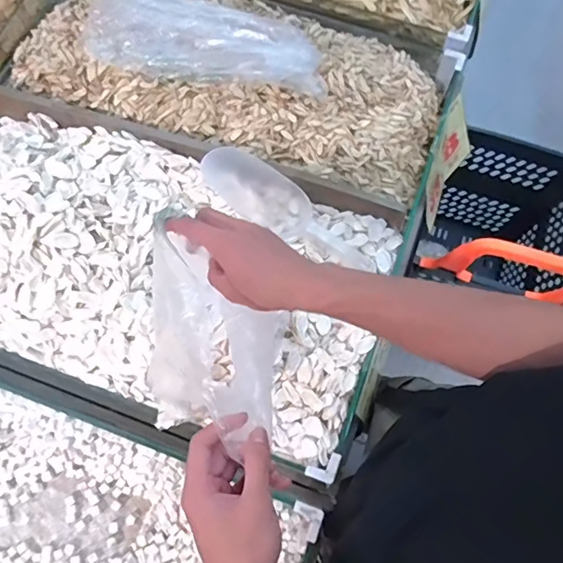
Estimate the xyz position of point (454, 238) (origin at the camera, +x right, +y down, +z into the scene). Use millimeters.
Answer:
(611, -152, 1723)

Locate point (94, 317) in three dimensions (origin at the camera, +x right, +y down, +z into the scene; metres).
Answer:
(-0.268, 0.052, 0.711)

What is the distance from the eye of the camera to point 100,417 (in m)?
0.733

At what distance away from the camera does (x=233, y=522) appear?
0.364m

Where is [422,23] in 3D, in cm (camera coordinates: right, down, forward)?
(27.7, -50.9, 96.9)

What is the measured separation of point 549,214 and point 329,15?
0.877m

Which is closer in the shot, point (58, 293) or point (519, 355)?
point (519, 355)

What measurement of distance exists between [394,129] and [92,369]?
63.6 cm

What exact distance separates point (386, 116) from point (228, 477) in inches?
26.98

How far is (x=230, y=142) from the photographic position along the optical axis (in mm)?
828

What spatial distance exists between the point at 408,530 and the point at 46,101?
0.870 meters

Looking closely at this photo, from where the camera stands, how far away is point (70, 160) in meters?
0.797

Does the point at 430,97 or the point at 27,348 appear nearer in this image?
the point at 27,348

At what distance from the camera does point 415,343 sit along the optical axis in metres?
0.430

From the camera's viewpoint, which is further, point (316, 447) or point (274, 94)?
point (274, 94)

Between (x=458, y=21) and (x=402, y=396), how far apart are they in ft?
2.573

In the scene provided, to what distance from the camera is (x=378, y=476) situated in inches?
20.32

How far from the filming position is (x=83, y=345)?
728mm

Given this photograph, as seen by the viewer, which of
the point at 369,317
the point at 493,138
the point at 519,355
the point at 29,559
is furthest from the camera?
the point at 493,138

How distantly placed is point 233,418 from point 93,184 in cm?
52.1

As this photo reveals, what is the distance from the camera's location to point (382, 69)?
3.032 ft

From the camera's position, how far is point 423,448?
46.7 centimetres

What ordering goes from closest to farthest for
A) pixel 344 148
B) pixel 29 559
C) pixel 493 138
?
pixel 29 559 < pixel 344 148 < pixel 493 138
